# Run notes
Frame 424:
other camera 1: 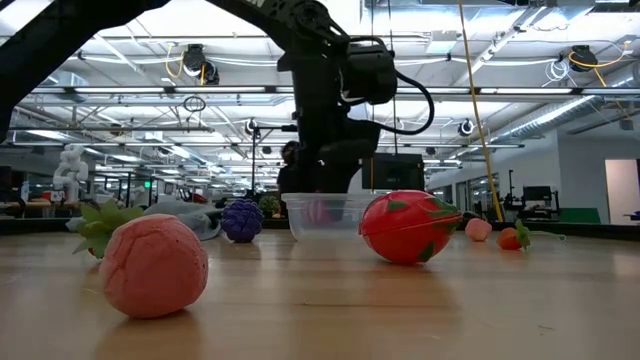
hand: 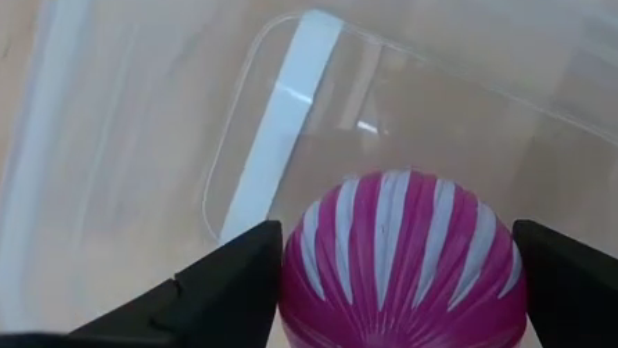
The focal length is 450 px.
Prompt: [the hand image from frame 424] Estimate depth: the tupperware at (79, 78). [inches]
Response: About 6.0in.

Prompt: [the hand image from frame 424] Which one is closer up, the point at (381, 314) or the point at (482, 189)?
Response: The point at (381, 314).

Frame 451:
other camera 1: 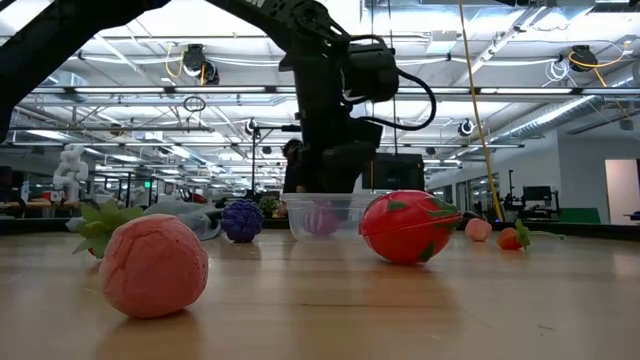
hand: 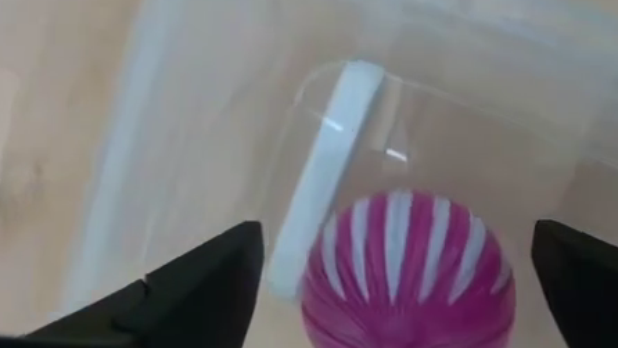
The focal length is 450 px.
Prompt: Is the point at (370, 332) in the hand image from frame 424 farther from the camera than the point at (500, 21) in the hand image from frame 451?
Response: No.

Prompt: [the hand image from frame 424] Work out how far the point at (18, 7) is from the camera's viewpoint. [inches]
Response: About 6.0in.

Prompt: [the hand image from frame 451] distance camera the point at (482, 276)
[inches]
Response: About 4.0in.

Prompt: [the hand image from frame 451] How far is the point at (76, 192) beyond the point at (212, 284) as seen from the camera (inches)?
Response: About 3.7in.

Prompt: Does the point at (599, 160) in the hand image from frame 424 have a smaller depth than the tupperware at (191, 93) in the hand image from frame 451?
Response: Yes.

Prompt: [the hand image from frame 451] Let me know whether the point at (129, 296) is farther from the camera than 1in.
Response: Yes.

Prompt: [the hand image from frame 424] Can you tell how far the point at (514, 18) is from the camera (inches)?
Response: About 4.6in.

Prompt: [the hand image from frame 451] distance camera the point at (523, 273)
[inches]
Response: About 5.1in.

